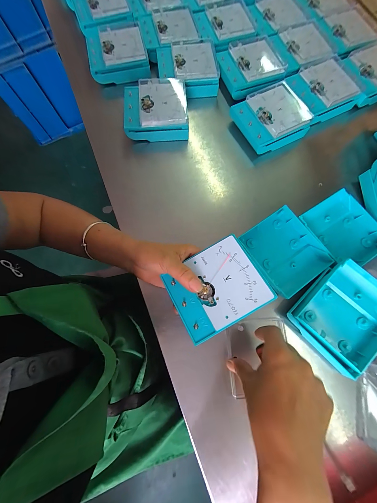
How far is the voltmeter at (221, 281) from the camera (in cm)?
25.6
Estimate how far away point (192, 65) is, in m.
0.39
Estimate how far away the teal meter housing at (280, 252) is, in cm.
32.4
